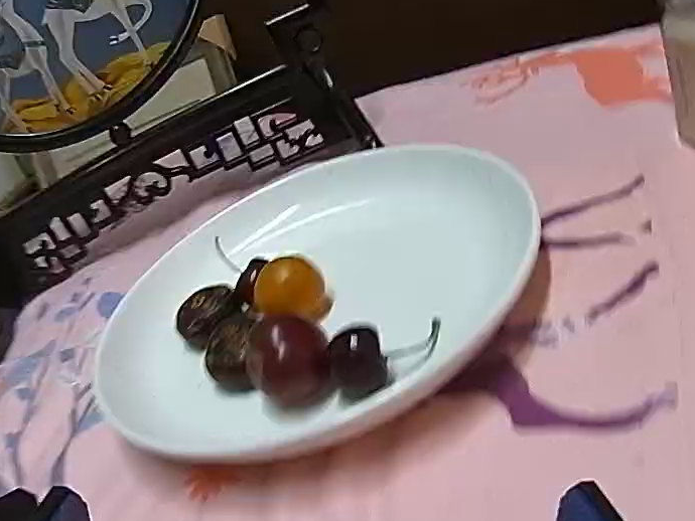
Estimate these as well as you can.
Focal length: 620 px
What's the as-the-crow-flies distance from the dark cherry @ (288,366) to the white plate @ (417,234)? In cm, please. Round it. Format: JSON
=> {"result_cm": 14}
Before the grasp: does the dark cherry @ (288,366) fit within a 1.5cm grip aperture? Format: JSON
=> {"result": false}
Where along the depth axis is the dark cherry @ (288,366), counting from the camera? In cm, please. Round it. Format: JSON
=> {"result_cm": 27}
